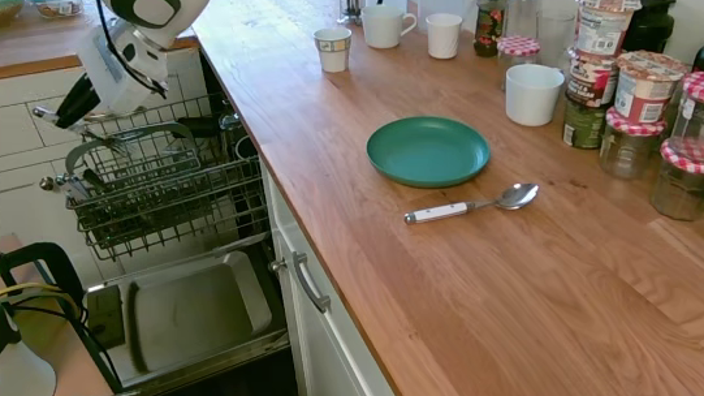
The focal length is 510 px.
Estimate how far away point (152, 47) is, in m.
0.835
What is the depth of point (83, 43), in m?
0.891
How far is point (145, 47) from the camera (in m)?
0.826
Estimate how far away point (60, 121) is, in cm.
85.6
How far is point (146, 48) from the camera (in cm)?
82.7
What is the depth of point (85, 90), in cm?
85.1
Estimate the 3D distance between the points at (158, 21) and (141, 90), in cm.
11.5
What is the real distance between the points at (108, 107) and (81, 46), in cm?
18.1
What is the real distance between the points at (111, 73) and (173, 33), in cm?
11.8
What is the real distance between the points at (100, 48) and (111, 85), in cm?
10.1
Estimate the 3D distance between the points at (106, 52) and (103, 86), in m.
0.074
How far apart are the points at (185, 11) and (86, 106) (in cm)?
23.6
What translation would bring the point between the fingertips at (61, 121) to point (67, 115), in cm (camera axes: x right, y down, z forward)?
2.0, -1.0, -1.7
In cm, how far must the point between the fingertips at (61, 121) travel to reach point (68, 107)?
3.4
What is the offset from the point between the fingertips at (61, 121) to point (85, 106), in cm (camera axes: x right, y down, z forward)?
4.9, -2.5, -1.4
